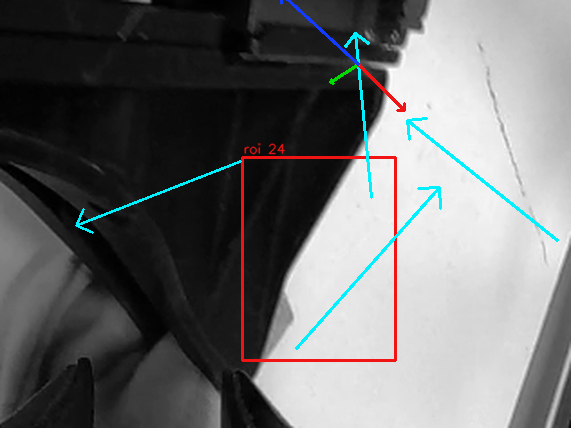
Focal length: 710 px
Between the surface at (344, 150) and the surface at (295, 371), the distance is 9 cm.
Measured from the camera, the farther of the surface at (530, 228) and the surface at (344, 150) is the surface at (530, 228).
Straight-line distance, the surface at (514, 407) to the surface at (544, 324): 4 cm.
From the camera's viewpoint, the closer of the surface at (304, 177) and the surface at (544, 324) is the surface at (304, 177).
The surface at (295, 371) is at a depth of 21 cm.
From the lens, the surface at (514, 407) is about 27 cm away.
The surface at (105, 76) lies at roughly 9 cm from the camera.
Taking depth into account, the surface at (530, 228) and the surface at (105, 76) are 26 cm apart.
